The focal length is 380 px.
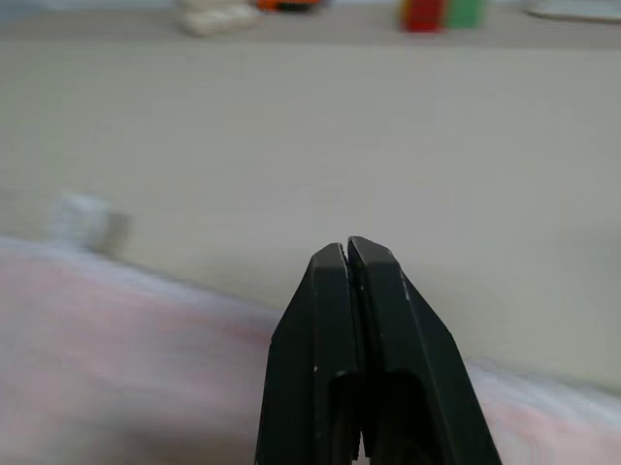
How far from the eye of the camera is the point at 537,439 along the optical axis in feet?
0.31

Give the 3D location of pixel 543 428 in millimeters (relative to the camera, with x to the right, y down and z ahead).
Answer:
(60, 50, 95)

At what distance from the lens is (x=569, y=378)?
10.5 centimetres

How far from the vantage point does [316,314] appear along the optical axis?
6.7cm

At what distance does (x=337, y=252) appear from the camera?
3.46 inches

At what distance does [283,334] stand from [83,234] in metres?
0.14

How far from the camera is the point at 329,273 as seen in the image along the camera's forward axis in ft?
0.25

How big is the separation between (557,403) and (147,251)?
0.486ft

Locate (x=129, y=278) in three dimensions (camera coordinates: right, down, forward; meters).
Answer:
(-0.063, 0.017, 0.136)

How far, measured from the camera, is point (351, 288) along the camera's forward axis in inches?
3.02

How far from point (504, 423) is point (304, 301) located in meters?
0.07

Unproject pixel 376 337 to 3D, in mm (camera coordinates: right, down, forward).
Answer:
(12, 18, 63)

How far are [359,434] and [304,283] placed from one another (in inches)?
1.18

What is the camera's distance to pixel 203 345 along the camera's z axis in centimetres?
11.3

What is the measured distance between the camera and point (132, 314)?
0.12 metres

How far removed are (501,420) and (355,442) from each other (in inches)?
2.15

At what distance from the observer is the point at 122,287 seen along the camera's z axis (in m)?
0.13
